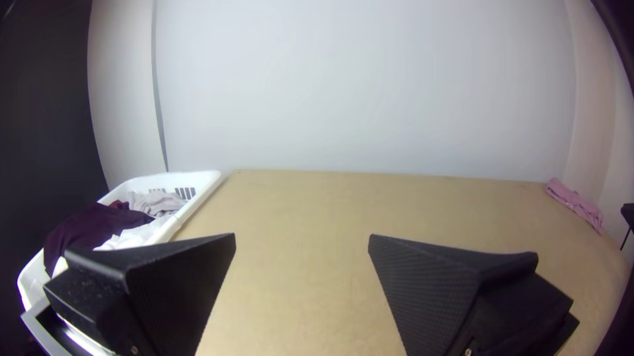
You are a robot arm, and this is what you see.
How far does the camera sit from the surface at (183, 71)? Tell me briefly. Roughly 64.4 centimeters from the viewpoint.
How far does the camera sit from the surface at (264, 273)? Tell me briefly. Roughly 27.9 centimeters from the viewpoint.
How far does the camera sit from the surface at (319, 119)? Tell me briefly. Roughly 64.8 centimeters from the viewpoint.
How far does the camera sit from the surface at (303, 224)? Tell me briefly. Roughly 38.1 centimeters from the viewpoint.
